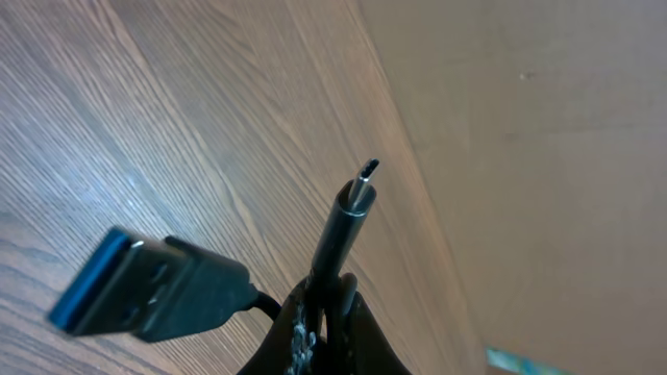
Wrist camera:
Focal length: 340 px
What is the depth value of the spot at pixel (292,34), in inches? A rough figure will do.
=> ~18 in.
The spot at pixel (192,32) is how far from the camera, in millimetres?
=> ~357 mm.
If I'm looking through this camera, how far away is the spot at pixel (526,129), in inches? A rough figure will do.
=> ~21 in.
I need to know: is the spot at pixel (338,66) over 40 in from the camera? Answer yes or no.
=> No.
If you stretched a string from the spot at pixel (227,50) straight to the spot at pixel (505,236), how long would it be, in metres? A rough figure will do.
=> ~0.62 m.
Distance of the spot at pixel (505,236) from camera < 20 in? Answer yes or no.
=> No.
